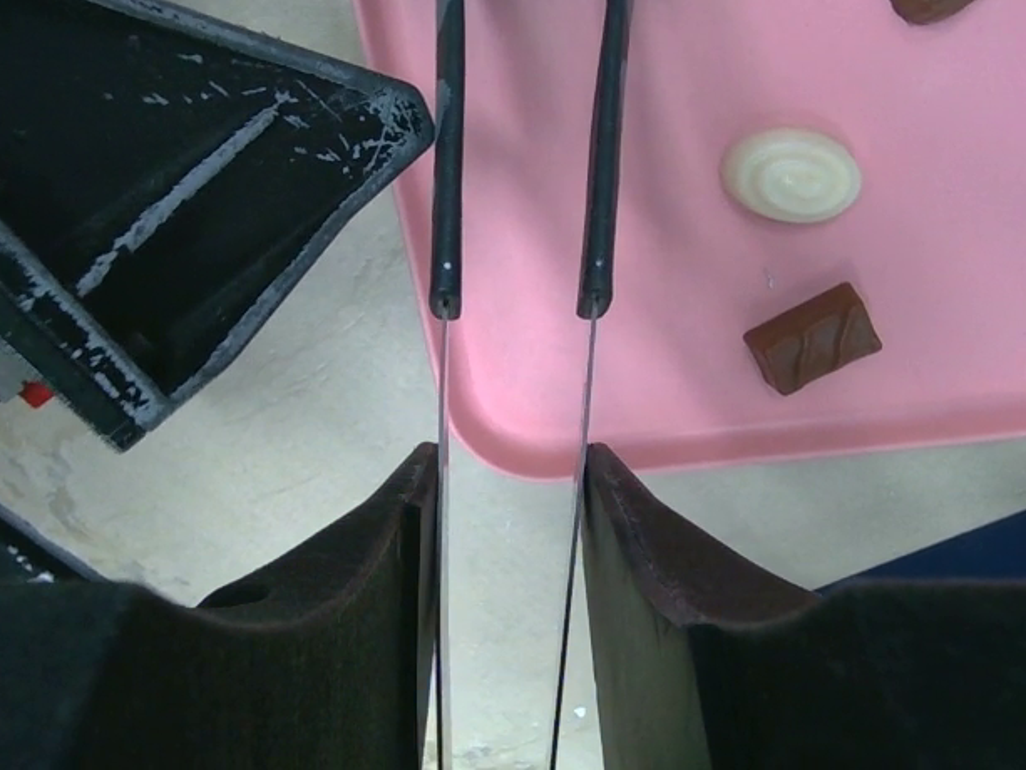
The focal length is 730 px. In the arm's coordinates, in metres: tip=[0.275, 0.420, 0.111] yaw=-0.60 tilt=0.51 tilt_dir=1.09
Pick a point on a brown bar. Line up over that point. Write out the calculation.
Brown bar: pixel (819, 335)
Where the gripper would land: (536, 317)
Error right in the image: about 0.087 m
Error up in the image: about 0.001 m
Image right, in the arm's axes = (cos(yaw), sin(yaw)) = (cos(-0.60), sin(-0.60)) = (0.825, -0.565)
Image up, in the arm's axes = (-sin(yaw), cos(yaw)) = (0.565, 0.825)
Move = error right * image right + error up * image up = 0.087 * (0.825, -0.565) + 0.001 * (0.565, 0.825) = (0.072, -0.048) m
Target = tip + move = (0.275, 0.420) + (0.072, -0.048) = (0.347, 0.372) m
Distance to move = sqrt(0.072^2 + (-0.048)^2) = 0.087 m
Lined up before the move (within 0.02 m)? 0.087 >= 0.02, so no
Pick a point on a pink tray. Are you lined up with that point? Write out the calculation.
Pink tray: pixel (1021, 116)
Where the gripper would land: (536, 317)
Error right in the image: about 0.136 m
Error up in the image: about 0.063 m
Image right, in the arm's axes = (cos(yaw), sin(yaw)) = (cos(-0.60), sin(-0.60)) = (0.825, -0.565)
Image up, in the arm's axes = (-sin(yaw), cos(yaw)) = (0.565, 0.825)
Move = error right * image right + error up * image up = 0.136 * (0.825, -0.565) + 0.063 * (0.565, 0.825) = (0.148, -0.025) m
Target = tip + move = (0.275, 0.420) + (0.148, -0.025) = (0.423, 0.395) m
Distance to move = sqrt(0.148^2 + (-0.025)^2) = 0.150 m
Lined up (within 0.02 m)? 0.150 >= 0.02, so no
